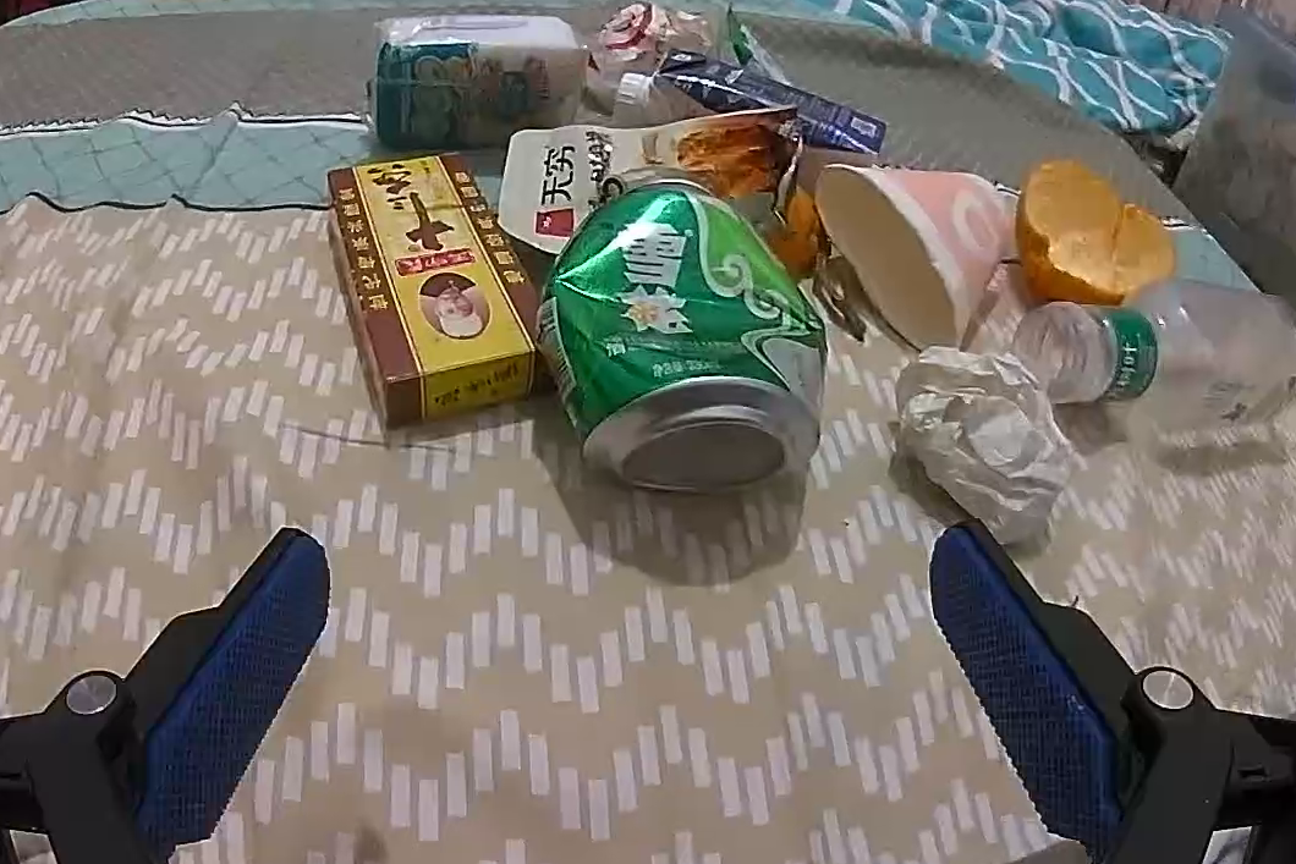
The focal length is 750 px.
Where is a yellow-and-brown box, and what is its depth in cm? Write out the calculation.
Location: (441, 291)
Edge pixels: (349, 303), (521, 263)
Span in pixels = √((521 − 349)² + (303 − 263)²) = 177 px
Physical span ≈ 6.1 cm
Depth = focal length × physical span ÷ span in pixels = 750 × 6.1 ÷ 177 = 25.8 cm
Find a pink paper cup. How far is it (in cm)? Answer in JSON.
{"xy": [923, 242], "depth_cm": 28.3}
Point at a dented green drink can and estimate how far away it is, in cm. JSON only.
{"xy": [679, 335], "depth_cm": 21.3}
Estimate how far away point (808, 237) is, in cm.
31.4
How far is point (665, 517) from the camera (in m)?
0.22
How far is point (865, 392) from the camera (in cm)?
27.8
